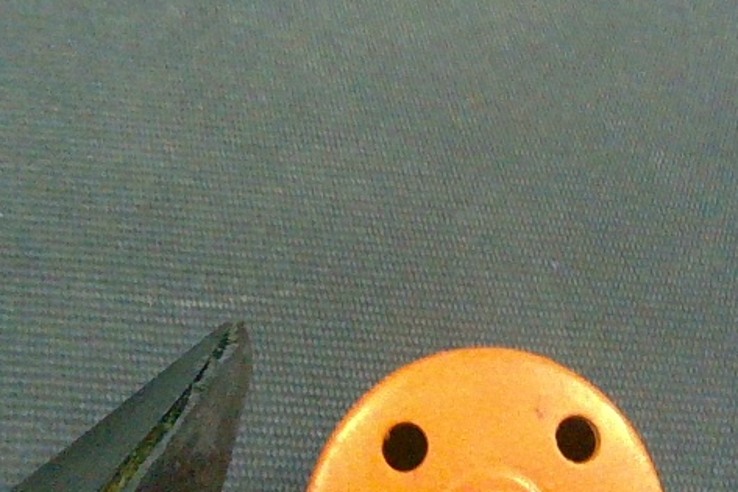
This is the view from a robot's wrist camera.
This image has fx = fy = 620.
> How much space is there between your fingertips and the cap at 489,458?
The Euclidean distance from the gripper fingertips to the cap at 489,458 is 0.026 m.
